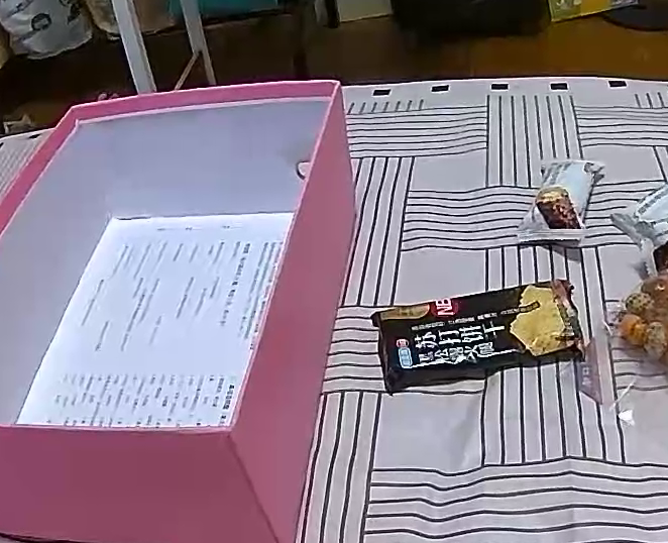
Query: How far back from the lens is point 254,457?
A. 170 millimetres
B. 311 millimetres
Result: B.
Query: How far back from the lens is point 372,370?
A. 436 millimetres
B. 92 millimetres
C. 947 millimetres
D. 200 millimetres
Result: A.
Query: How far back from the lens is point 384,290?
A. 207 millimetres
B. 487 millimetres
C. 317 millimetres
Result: B.
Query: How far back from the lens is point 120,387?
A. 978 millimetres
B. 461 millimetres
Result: B.
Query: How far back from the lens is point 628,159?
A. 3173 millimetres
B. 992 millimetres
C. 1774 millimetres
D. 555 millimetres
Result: D.
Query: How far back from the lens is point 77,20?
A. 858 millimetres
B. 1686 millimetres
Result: B.
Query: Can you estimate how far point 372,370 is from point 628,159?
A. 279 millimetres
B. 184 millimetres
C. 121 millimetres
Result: A.
